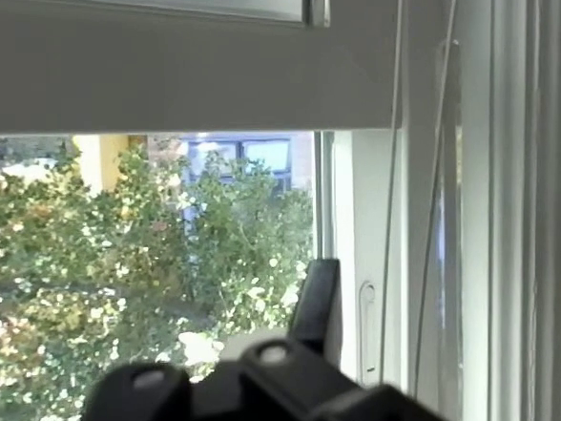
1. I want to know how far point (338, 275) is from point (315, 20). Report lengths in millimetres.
Approx. 164 mm
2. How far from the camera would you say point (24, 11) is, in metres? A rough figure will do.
Approx. 0.22 m
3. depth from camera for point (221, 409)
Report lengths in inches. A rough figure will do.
Approx. 4 in
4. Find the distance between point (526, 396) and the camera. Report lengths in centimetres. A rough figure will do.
Approx. 30 cm
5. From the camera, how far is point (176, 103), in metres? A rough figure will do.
Approx. 0.24 m
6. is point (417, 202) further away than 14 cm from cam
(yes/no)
Yes
